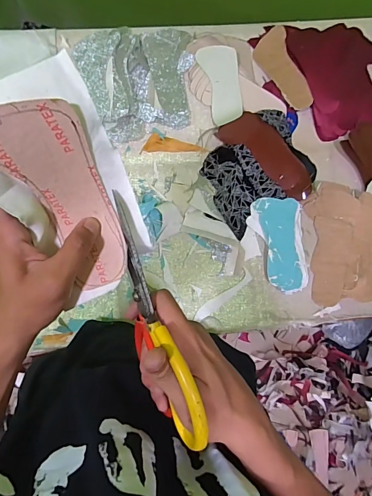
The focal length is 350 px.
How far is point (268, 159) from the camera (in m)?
0.64
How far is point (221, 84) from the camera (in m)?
0.66
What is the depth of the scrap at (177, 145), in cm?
67.3
